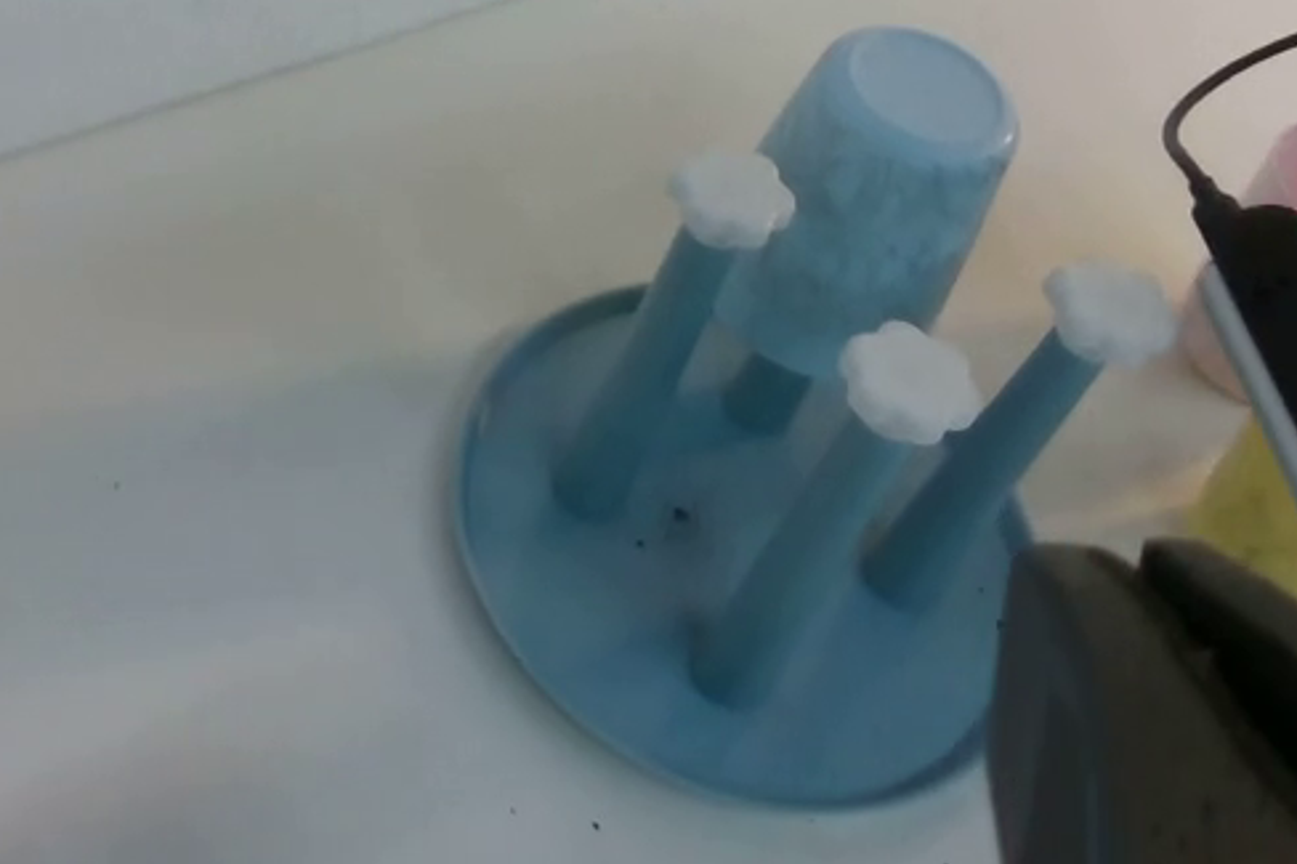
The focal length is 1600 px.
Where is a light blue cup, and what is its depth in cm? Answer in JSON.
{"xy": [894, 136], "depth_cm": 45.0}
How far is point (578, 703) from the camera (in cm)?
45.6
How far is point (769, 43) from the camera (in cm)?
71.3
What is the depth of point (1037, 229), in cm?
65.6
